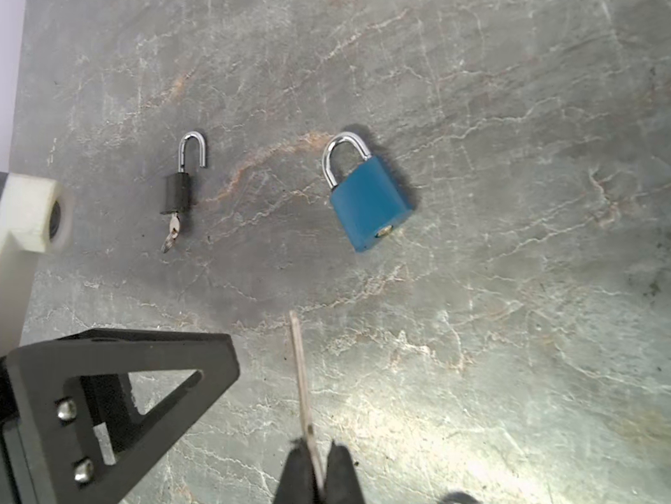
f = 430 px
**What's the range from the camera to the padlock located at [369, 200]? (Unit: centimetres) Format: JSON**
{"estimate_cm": 23}

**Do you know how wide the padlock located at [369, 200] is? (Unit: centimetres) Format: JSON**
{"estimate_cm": 4}

